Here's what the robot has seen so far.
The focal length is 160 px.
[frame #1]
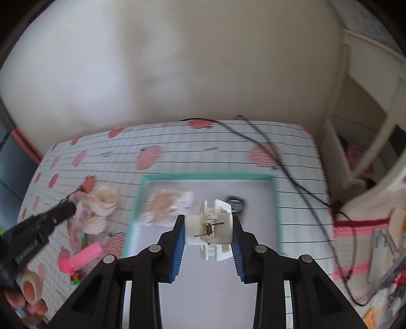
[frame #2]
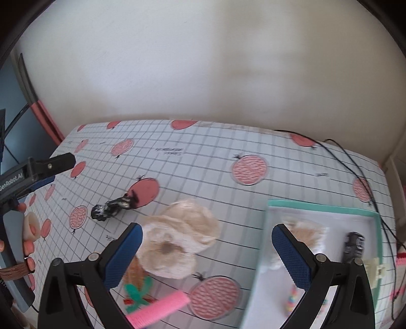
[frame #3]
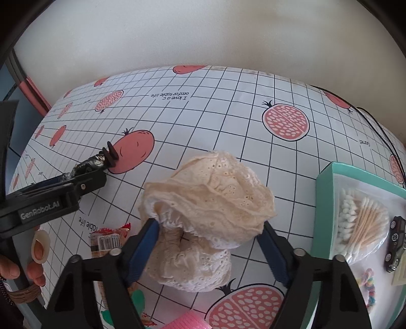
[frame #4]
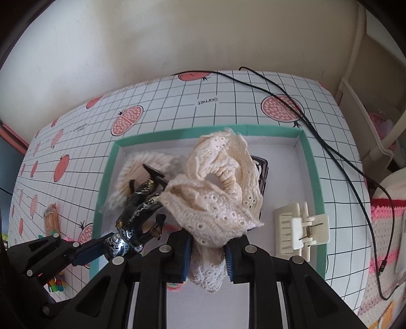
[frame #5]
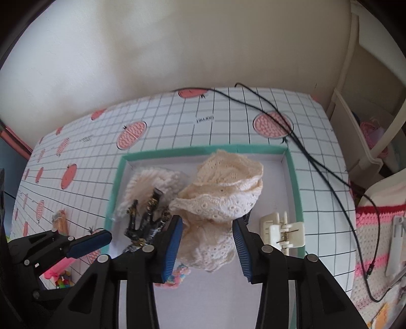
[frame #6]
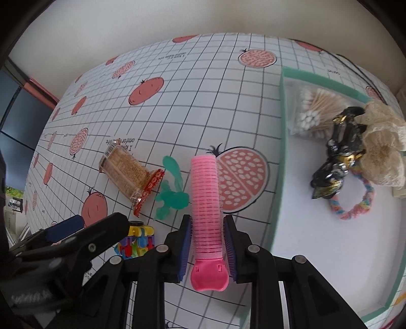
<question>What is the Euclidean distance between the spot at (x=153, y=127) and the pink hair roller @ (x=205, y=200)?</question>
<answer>about 0.137 m</answer>
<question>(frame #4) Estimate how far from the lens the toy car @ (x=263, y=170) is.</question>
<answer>about 0.136 m</answer>
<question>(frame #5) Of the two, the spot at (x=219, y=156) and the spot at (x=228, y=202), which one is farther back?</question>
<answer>the spot at (x=219, y=156)</answer>
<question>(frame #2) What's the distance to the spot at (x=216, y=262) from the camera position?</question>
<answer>about 0.189 m</answer>
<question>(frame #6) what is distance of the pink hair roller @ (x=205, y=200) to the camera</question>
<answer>about 0.112 m</answer>
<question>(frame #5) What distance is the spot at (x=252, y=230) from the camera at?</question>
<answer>about 0.164 m</answer>
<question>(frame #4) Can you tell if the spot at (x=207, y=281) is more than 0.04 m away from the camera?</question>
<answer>yes</answer>
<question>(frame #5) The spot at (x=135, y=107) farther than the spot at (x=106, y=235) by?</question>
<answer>about 0.177 m</answer>
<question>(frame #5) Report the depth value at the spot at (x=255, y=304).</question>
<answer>about 0.126 m</answer>
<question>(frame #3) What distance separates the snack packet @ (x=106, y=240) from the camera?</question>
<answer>about 0.103 m</answer>
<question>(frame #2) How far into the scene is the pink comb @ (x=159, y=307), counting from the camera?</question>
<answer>about 0.129 m</answer>
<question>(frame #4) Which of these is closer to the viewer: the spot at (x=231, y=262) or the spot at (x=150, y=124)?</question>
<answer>the spot at (x=231, y=262)</answer>
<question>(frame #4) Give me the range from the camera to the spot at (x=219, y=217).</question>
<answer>about 0.081 m</answer>
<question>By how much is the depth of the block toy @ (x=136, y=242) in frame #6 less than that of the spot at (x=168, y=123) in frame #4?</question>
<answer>0.086 m</answer>
